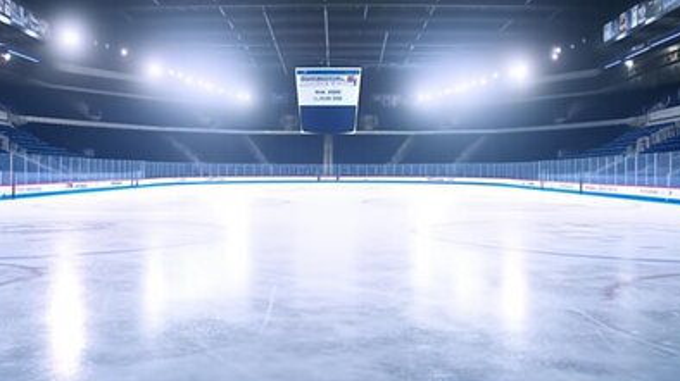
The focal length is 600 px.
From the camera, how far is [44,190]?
27.5 m

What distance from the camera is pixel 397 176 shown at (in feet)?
168

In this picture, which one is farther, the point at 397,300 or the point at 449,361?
the point at 397,300

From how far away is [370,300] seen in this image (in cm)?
590

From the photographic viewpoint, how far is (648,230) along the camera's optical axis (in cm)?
1279

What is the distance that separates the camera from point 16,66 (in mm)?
37374

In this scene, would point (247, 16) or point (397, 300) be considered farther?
point (247, 16)

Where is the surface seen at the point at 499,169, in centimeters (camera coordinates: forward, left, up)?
(4383, -1155, 152)

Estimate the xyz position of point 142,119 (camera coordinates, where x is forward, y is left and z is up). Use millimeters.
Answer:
(50091, 16519, 5931)

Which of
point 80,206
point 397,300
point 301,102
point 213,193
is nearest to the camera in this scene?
point 397,300

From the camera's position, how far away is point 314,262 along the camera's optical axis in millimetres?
8241

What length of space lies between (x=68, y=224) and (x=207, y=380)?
37.2 ft

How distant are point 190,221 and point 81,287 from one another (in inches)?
330

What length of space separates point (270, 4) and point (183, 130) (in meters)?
31.2

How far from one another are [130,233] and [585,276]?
27.7 ft

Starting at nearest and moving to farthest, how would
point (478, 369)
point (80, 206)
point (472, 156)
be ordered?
point (478, 369) → point (80, 206) → point (472, 156)

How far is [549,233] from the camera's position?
12.1 metres

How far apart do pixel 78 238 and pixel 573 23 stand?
22739 mm

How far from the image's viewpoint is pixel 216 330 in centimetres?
481

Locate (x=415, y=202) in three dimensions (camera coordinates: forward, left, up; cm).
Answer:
(2416, -299, -47)

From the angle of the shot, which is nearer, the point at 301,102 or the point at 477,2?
the point at 477,2

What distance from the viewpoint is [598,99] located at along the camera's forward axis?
4499cm

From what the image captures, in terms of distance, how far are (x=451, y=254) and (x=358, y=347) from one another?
5072 mm
